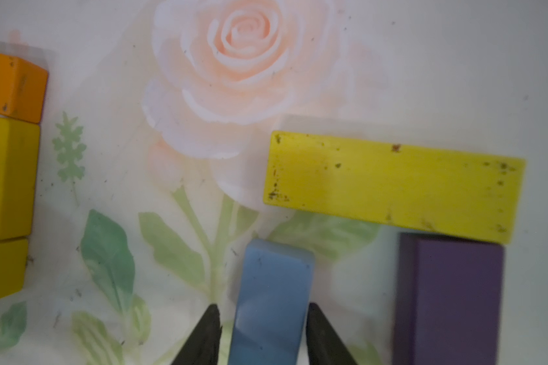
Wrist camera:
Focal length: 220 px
Which way is the purple block at (452, 304) from the hand, and how far along each of the hand's axes? [m] Count right and up and forward as positive. 0.070, 0.016, -0.008
distance gripper fingertips→the light blue block at (273, 279)? [m] 0.018
Euclidean distance, fingertips → the long yellow block at (392, 182)? [m] 0.072
